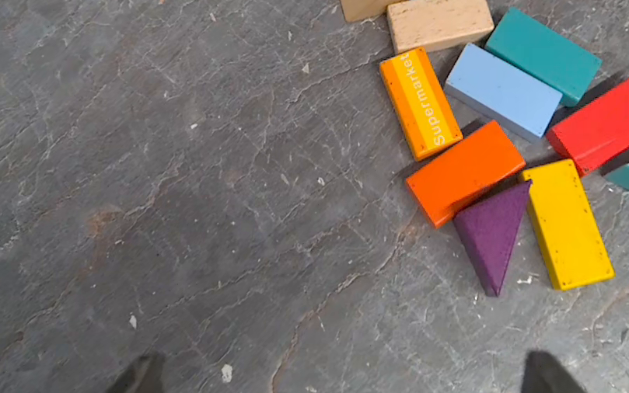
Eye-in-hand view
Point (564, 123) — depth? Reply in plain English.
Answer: The camera sees point (564, 123) at a depth of 28 centimeters.
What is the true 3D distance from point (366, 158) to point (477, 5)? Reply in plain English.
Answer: Between point (366, 158) and point (477, 5), the distance is 11 centimeters.
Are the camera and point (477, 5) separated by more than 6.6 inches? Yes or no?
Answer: yes
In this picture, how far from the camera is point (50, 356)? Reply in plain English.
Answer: Point (50, 356) is at a depth of 31 centimeters.
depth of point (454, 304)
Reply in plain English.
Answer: Point (454, 304) sits 29 centimeters from the camera.
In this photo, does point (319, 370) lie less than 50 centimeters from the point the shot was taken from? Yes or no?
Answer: yes
